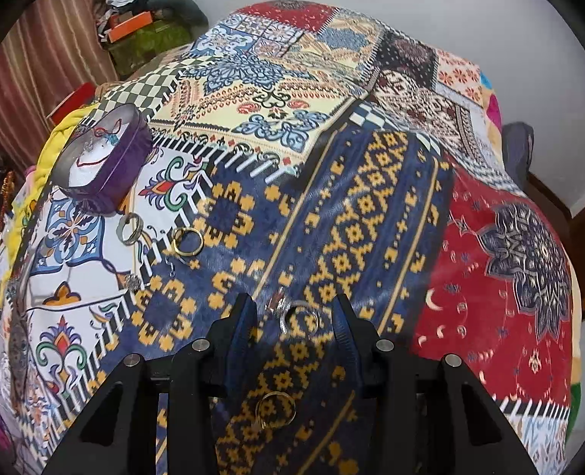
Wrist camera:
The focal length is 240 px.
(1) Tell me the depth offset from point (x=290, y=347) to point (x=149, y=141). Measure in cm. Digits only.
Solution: 5.5
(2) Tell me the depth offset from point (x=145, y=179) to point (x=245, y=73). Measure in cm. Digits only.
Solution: 2.5
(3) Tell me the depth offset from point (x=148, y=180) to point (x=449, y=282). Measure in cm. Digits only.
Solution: -4.0
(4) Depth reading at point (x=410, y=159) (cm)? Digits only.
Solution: 13.1
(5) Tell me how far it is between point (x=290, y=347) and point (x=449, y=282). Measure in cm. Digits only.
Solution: 9.6
